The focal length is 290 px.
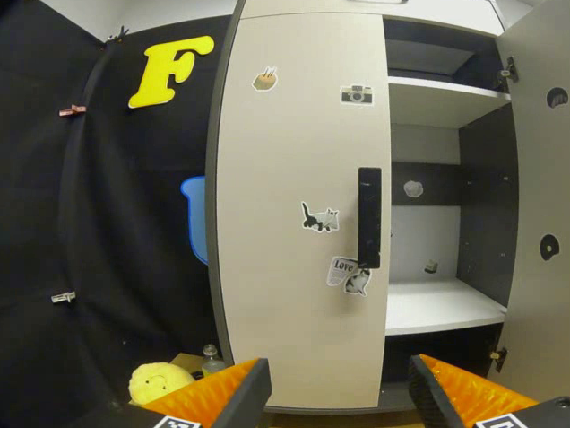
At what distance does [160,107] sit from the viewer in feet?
2.74

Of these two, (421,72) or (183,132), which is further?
(183,132)

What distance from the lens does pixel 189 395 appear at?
0.333 ft

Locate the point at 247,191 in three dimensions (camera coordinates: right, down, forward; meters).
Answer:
(-0.055, -0.037, 0.417)

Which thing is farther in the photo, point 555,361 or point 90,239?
point 90,239

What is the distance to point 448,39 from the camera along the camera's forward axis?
41.6cm

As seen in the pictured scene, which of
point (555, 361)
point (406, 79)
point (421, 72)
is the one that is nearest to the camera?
point (555, 361)

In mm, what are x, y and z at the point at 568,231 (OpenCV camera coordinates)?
(365, 21, 236)

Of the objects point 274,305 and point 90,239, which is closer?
point 274,305

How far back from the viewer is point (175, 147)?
0.84 m

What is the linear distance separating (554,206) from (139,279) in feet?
3.60

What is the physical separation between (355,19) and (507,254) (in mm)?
575

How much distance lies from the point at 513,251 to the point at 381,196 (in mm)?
314

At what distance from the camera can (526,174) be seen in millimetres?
337

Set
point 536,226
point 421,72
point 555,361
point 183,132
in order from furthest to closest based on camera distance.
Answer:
1. point 183,132
2. point 421,72
3. point 536,226
4. point 555,361

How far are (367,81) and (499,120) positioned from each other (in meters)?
0.29

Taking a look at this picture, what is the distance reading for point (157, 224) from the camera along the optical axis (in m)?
0.85

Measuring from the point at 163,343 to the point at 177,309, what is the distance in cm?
19.6

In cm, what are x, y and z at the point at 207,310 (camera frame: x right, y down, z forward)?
(-26.1, 34.6, 85.8)

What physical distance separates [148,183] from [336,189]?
2.260 feet

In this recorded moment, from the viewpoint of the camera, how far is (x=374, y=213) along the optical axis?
0.35m

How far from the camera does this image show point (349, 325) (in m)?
0.40

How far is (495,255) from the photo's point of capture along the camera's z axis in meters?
0.47
